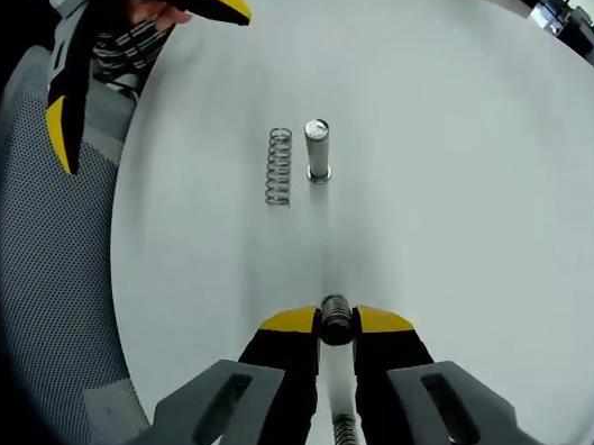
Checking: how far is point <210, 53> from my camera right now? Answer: 0.200 m
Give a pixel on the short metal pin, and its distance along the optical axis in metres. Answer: <336, 321>, 0.102 m
